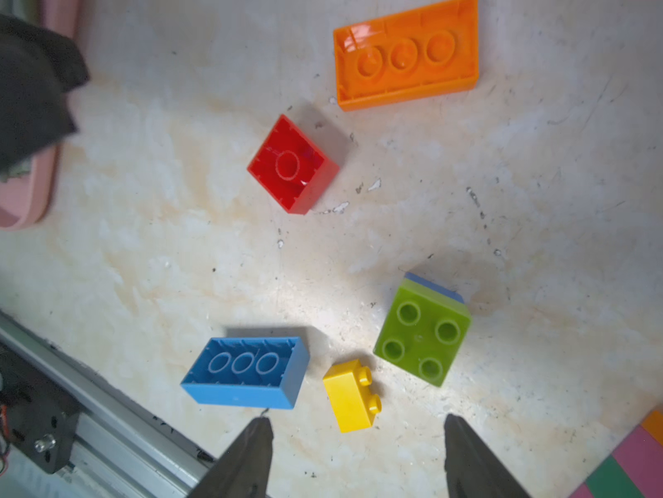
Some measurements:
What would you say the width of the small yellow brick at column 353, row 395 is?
About 0.9 in
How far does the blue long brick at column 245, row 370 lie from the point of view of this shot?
About 6.1 in
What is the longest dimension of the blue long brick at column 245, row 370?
About 2.7 in
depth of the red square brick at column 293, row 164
About 5.5 in
